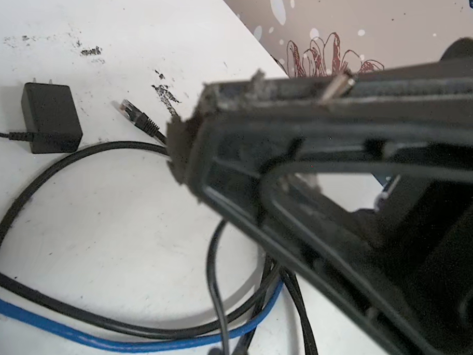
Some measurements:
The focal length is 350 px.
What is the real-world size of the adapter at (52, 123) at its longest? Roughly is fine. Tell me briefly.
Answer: I'd put the adapter at (52, 123) at 55 mm.
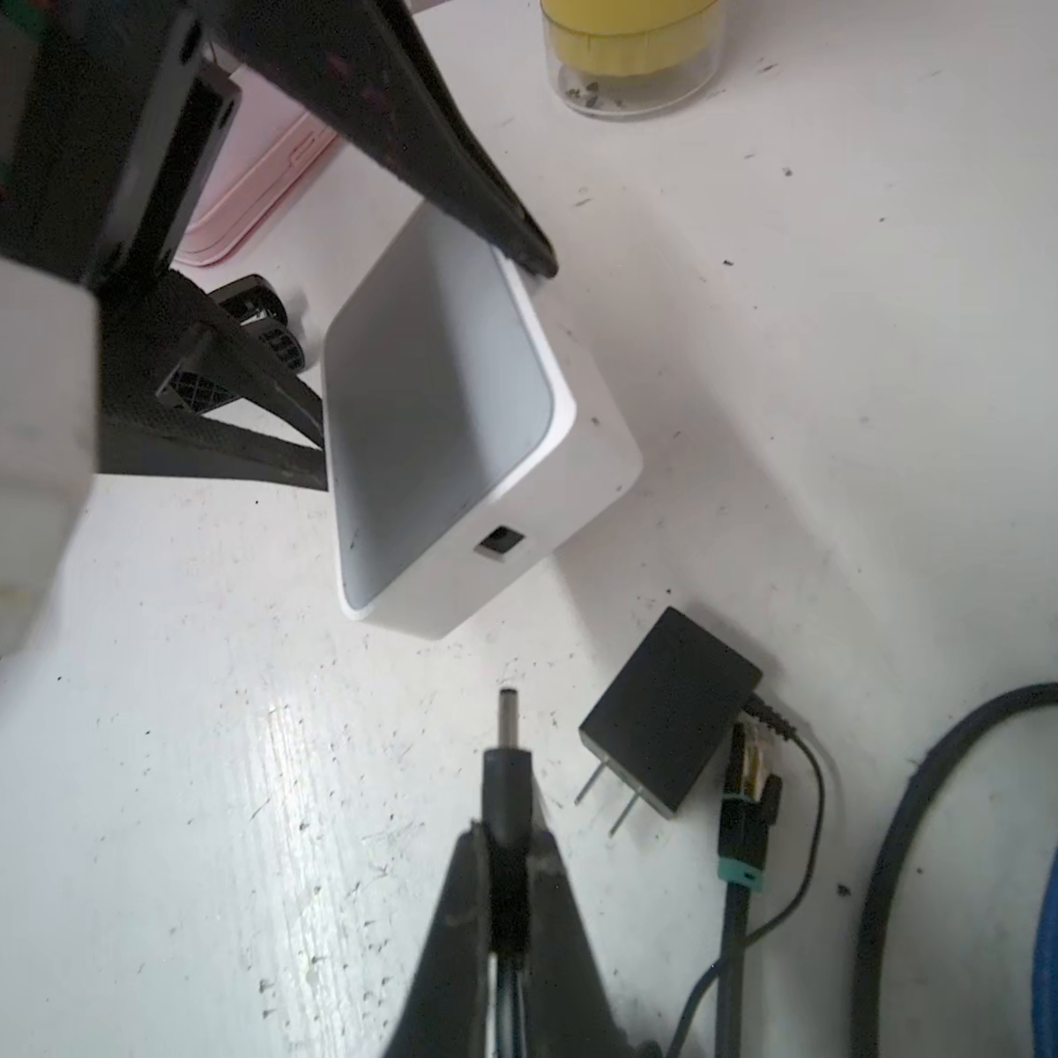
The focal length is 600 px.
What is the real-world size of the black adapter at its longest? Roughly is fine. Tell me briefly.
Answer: I'd put the black adapter at 50 mm.
